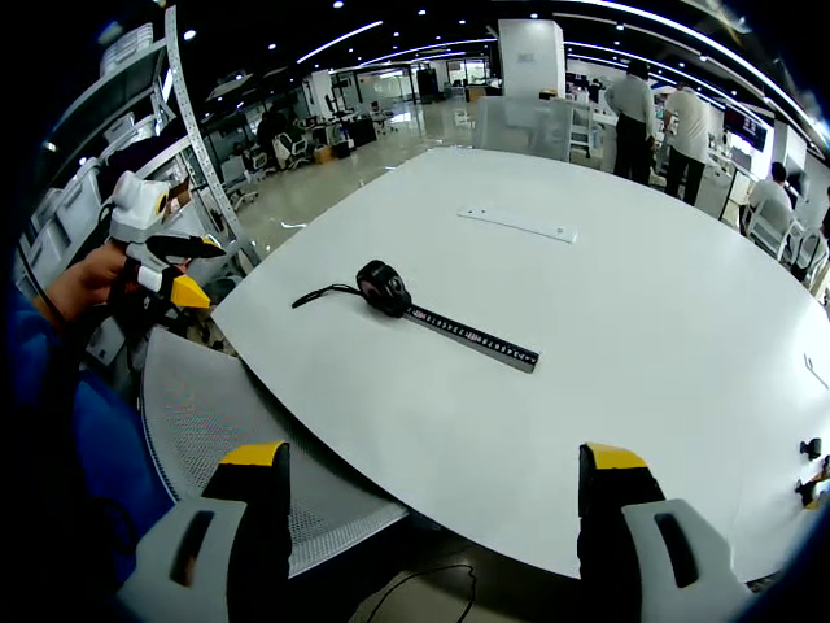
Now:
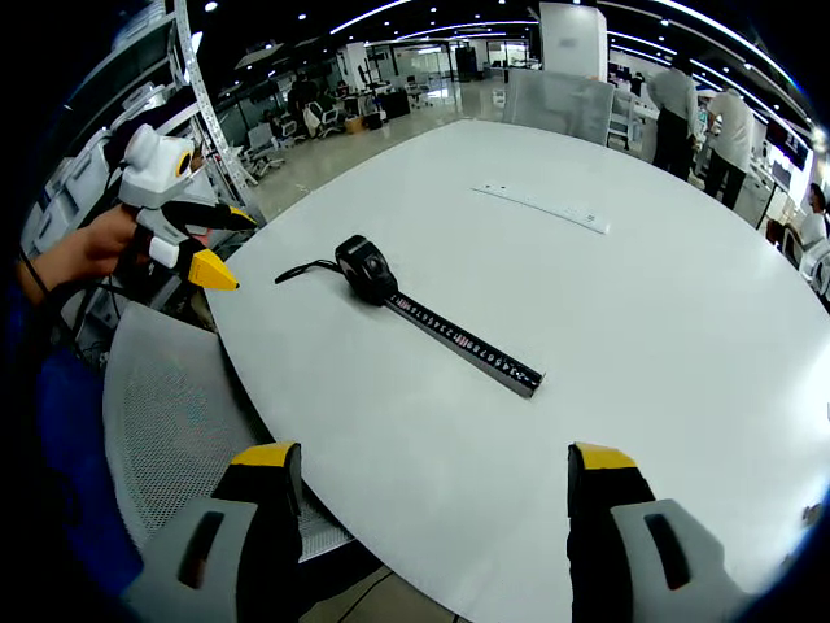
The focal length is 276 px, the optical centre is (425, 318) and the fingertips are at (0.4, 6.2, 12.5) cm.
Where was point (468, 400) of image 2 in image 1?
[484, 380]
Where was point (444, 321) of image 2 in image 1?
[456, 323]
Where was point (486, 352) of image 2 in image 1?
[493, 343]
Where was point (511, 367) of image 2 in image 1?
[514, 351]
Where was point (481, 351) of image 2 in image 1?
[489, 342]
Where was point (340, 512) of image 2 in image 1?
[388, 487]
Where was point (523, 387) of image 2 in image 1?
[525, 365]
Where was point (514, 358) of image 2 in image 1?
[515, 344]
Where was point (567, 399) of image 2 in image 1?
[560, 370]
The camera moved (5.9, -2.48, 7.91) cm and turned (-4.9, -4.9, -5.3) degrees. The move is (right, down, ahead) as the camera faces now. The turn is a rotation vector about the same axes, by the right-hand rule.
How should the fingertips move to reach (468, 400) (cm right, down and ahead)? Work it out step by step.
Same point in image 1: (484, 380)
Lens distortion: small
Without the rotation = (484, 380) rotated by (4.9, 4.9, 5.3) degrees = (503, 363)
Shift in y = 363 - 400 = -37 px
Pixels from centre = 363 - 318 = 45 px
Depth = (focal length * move down - pixels from centre * move ahead) / shift = (276 * (-2.48) - 45 * 7.91) / (-37) = (-684.48 - 355.95) / (-37) = -1040.43 / (-37) = 28.1 cm
Right of the camera: about 4.5 cm
Down from the camera: about 8.7 cm
Offset = (right, down, depth) - fingertips = (4.5, 8.7, 28.1) - (0.4, 6.2, 12.5) = (4.1, 2.5, 15.6) cm
Would the fingertips close on that exact spot? no
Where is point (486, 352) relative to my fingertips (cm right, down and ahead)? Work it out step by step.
Same point in image 1: (493, 343)
Lens distortion: small
Without the rotation = (493, 343) rotated by (4.9, 4.9, 5.3) degrees = (517, 327)
Shift in x = 517 - 486 = 31 px
Pixels from centre = 517 - 425 = 92 px
Depth = (focal length * move right - pixels from centre * move ahead) / shift = (276 * 5.9 - 92 * 7.91) / 31 = (1628.4 - 727.72) / 31 = 900.68 / 31 = 29.1 cm
Right of the camera: about 6.6 cm
Down from the camera: about 3.7 cm
Offset = (right, down, depth) - fingertips = (6.6, 3.7, 29.1) - (0.4, 6.2, 12.5) = (6.2, -2.5, 16.6) cm
Would the fingertips close on that exact spot? no
